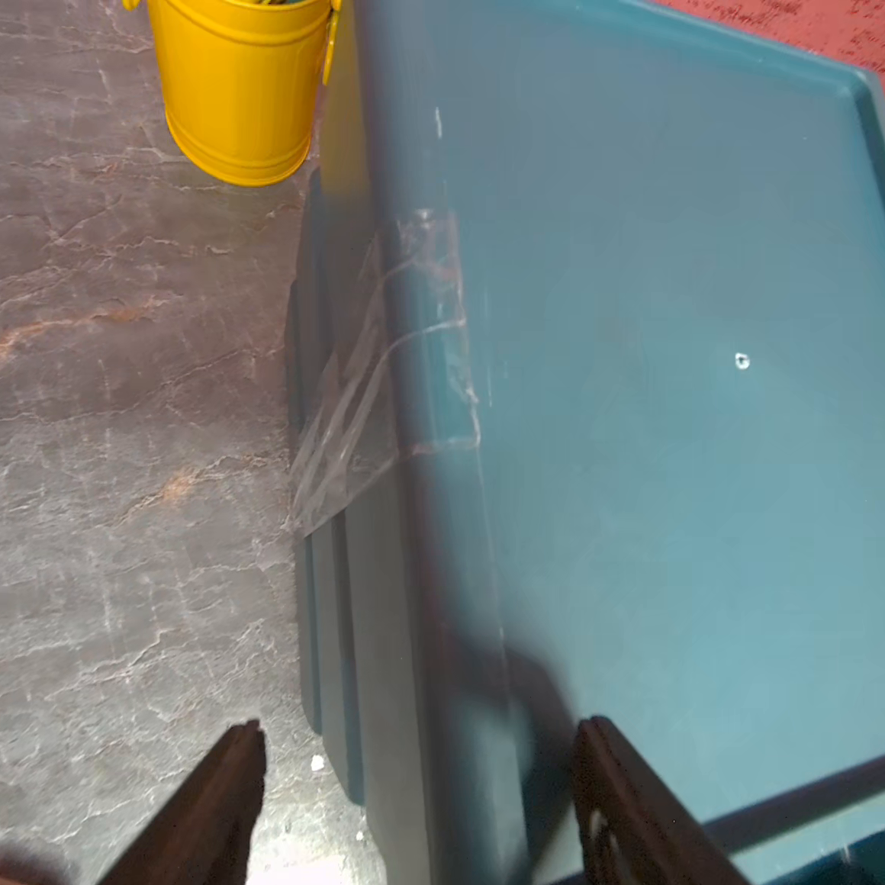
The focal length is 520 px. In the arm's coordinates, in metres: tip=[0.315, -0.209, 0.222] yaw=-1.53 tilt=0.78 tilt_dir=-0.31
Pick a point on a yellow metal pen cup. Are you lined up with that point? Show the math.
Yellow metal pen cup: at (239, 88)
Where the gripper would land, going straight down: (417, 745)
Error right in the picture ≈ -0.052 m
Error up in the picture ≈ 0.269 m
Picture right, in the arm's axes = (cos(yaw), sin(yaw)) = (cos(-1.53), sin(-1.53)) = (0.041, -0.999)
Picture up, in the arm's axes = (-sin(yaw), cos(yaw)) = (0.999, 0.041)
Move = error right × picture right + error up × picture up = -0.052 × (0.041, -0.999) + 0.269 × (0.999, 0.041) = (0.267, 0.063) m
Goal = tip + move = (0.315, -0.209) + (0.267, 0.063) = (0.582, -0.146) m
Distance to move = √(0.267² + 0.063²) = 0.274 m
Lined up (within 0.02 m)? 0.274 ≥ 0.02, so no
